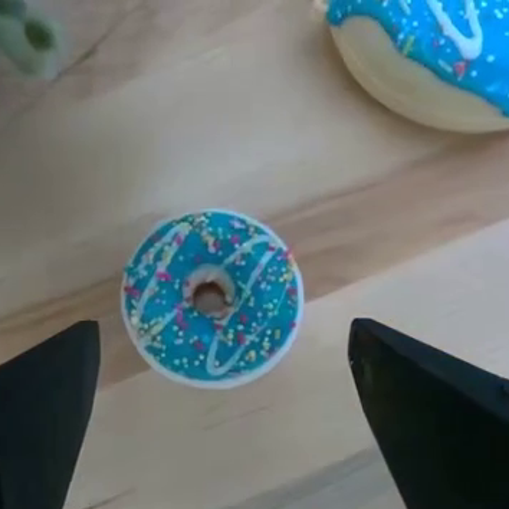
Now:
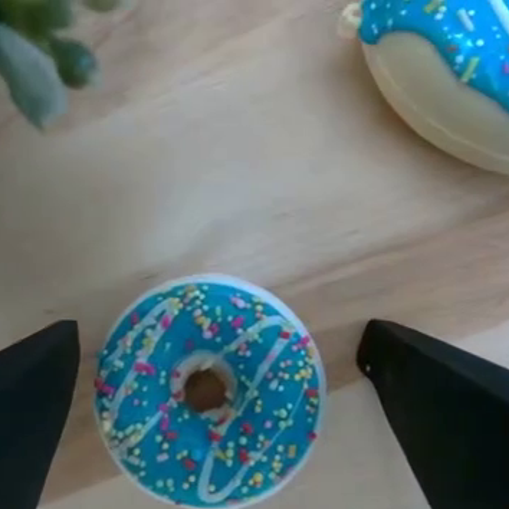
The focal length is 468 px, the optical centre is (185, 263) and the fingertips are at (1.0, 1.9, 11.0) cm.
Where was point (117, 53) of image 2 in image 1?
[130, 34]
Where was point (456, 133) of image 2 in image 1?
[401, 95]
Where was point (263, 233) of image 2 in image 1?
[253, 178]
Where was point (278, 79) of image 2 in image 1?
[263, 57]
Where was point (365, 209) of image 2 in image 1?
[334, 159]
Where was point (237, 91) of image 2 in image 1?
[230, 66]
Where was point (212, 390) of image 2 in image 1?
[214, 298]
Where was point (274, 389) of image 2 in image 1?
[264, 289]
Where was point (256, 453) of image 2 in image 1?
[250, 335]
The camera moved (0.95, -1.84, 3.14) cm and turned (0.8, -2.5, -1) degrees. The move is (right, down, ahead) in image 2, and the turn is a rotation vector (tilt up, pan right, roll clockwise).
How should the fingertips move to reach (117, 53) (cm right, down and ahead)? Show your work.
In image 1: (130, 34)
Lens distortion: small
Without the rotation = (130, 34) rotated by (-0.8, 2.5, 1) degrees = (155, 42)
Disparity in x = 155 − 117 = 38 px
Pixels from centre = 155 − 185 = -30 px
Depth = (focal length × move right − pixels from centre × move ahead) / disparity = (468 × 0.95 − (-30) × 3.14) / 38 = (444.6 − (-94.2)) / 38 = 538.8 / 38 = 14.2 cm
Right of the camera = (x − centre x) × depth / focal length = (117 − 185) × 14.2 / 468 = -2.1 cm
Down from the camera = (y − centre y) × depth / focal length = (53 − 263) × 14.2 / 468 = -6.4 cm
Offset = (right, down, depth) − fingertips = (-2.1, -6.4, 14.2) − (1.0, 1.9, 11.0) = (-3.1, -8.3, 3.2) cm
Is that point where the fingertips would close? no
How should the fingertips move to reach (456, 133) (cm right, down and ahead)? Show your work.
In image 1: (401, 95)
Lens distortion: small
Without the rotation = (401, 95) rotated by (-0.8, 2.5, 1) degrees = (428, 103)
Disparity in y = 103 − 133 = -30 px
Pixels from centre = 103 − 263 = -160 px
Depth = (focal length × move down − pixels from centre × move ahead) / disparity = (468 × (-1.84) − (-160) × 3.14) / (-30) = (-861.12 − (-502.4)) / (-30) = -358.72 / (-30) = 12.0 cm
Right of the camera = (x − centre x) × depth / focal length = (456 − 185) × 12.0 / 468 = 6.9 cm
Down from the camera = (y − centre y) × depth / focal length = (133 − 263) × 12.0 / 468 = -3.3 cm
Offset = (right, down, depth) − fingertips = (6.9, -3.3, 12.0) − (1.0, 1.9, 11.0) = (5.9, -5.2, 1.0) cm
Is that point where the fingertips would close? no
